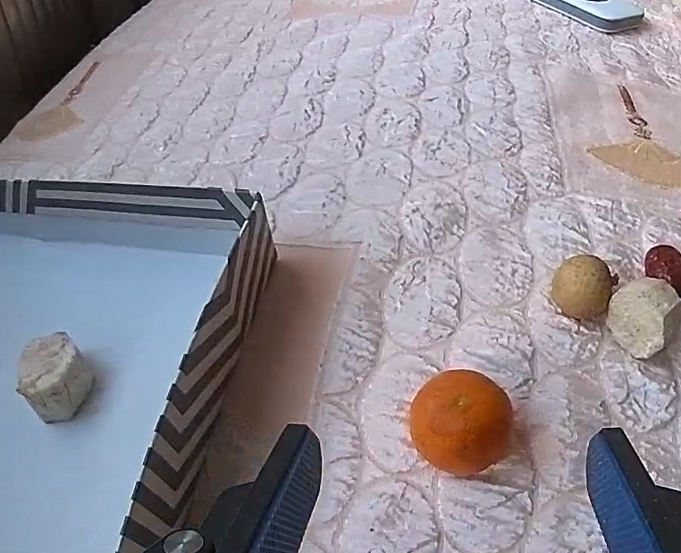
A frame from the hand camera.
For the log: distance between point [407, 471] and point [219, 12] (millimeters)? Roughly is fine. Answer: ~412 mm
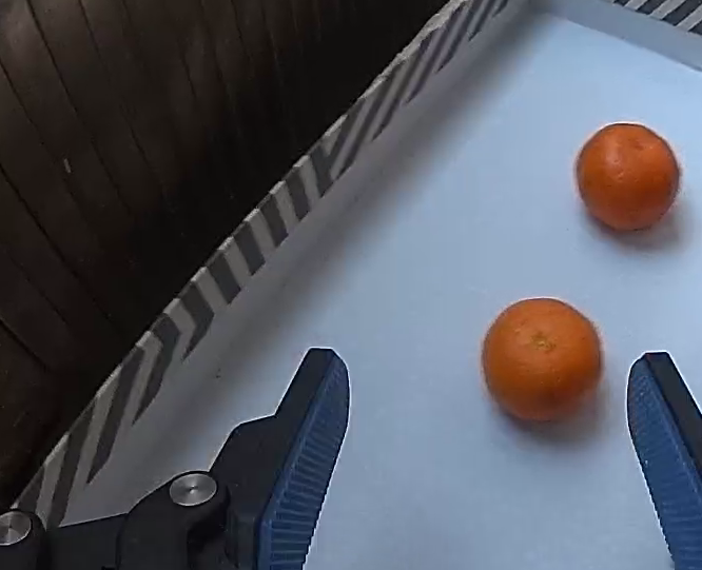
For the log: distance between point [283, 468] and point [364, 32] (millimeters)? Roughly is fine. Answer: ~406 mm
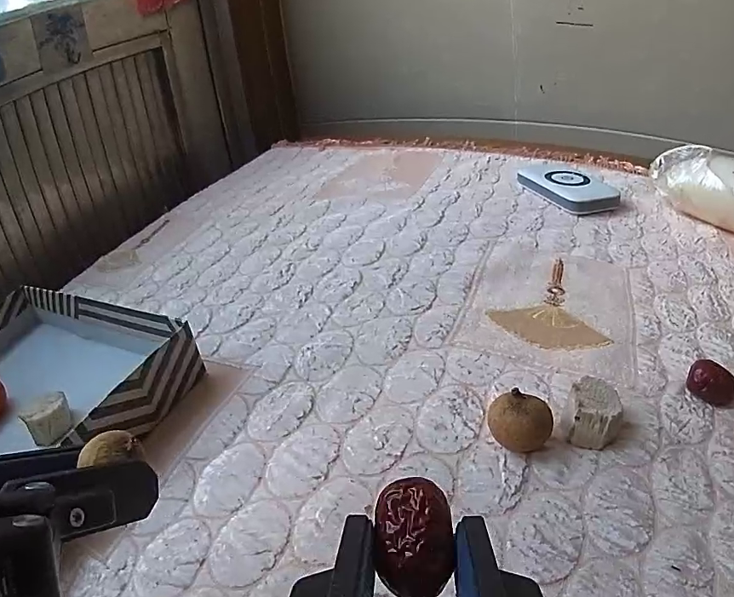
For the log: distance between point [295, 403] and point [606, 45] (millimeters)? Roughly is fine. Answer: ~668 mm
